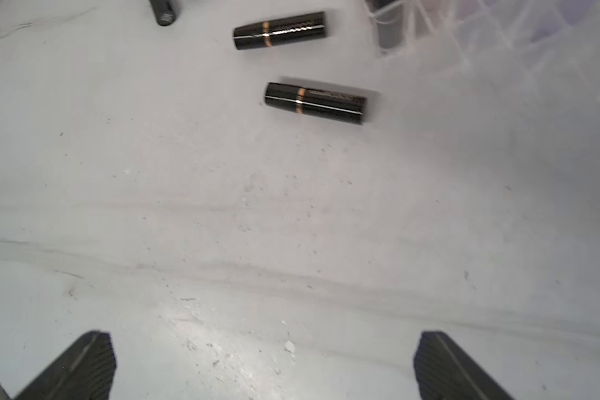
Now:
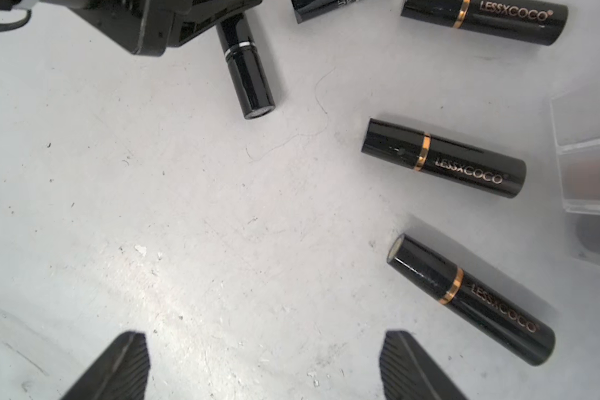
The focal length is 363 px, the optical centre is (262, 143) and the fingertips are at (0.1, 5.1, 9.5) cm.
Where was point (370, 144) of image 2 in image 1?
[237, 40]
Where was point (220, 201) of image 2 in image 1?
[167, 120]
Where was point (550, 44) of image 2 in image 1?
out of view
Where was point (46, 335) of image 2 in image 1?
[78, 253]
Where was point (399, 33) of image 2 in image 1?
out of view
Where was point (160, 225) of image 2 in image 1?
[134, 151]
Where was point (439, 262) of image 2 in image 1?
[290, 87]
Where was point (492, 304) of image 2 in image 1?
[324, 96]
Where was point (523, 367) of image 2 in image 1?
[360, 130]
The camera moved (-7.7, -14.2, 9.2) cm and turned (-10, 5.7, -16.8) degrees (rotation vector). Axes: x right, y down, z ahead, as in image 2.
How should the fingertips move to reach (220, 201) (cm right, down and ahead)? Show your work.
Match in image 1: (167, 120)
Lens distortion: small
With the camera's turn undone = (167, 120) rotated by (10, -5.7, 16.8) degrees = (145, 20)
Parallax in y = 20 - 201 = -181 px
Pixels from centre = 20 - 143 = -123 px
Depth = (focal length * move down - pixels from centre * move ahead) / parallax = (363 * (-14.2) - (-123) * 9.2) / (-181) = (-5154.6 - (-1131.6)) / (-181) = -4023 / (-181) = 22.2 cm
Right of the camera ≈ -2.6 cm
Down from the camera ≈ 3.3 cm
From the fingertips = (right, down, depth) - fingertips = (-2.6, 3.3, 22.2) - (0.1, 5.1, 9.5) = (-2.7, -1.8, 12.7) cm
Would closing now pinch that exact spot? no
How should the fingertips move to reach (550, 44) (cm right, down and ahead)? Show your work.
Match in image 1: out of view, so can't triangulate
Estimated depth ≈ 19.4 cm
Right of the camera ≈ 15.5 cm
Down from the camera ≈ -5.0 cm
From the fingertips = (right, down, depth) - fingertips = (15.5, -5.0, 19.4) - (0.1, 5.1, 9.5) = (15.4, -10.1, 9.9) cm
Would closing now pinch that exact spot? no
